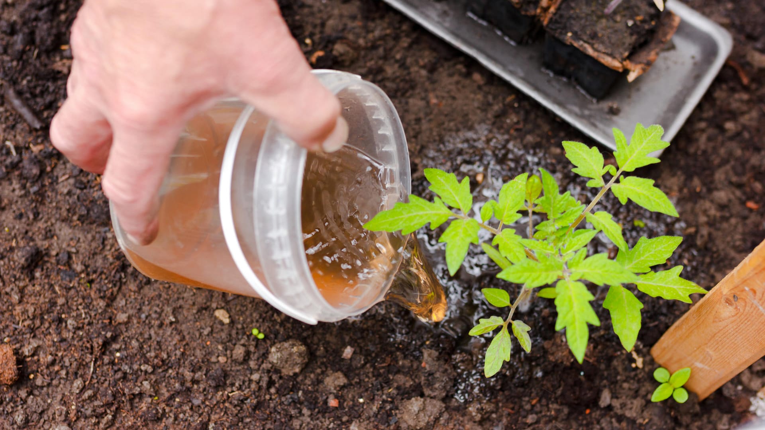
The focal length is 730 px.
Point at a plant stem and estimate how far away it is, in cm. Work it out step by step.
Location: (593, 202)
Edge pixels: (566, 235), (621, 169)
Size in pixels = sqrt((621 - 566)^2 + (235 - 169)^2) = 86 px
Actual size: about 4.1 cm
Distance = focal length * actual size / size in pixels = 730 * 4.1 / 86 = 34.8 cm
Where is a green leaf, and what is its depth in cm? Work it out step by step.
Location: (410, 215)
Edge pixels: (364, 224), (451, 211)
Size in pixels = sqrt((451 - 364)^2 + (224 - 211)^2) = 88 px
Actual size: about 3.9 cm
Distance = focal length * actual size / size in pixels = 730 * 3.9 / 88 = 32.4 cm
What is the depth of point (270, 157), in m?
0.300
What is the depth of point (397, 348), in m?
0.450
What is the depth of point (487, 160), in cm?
50.3
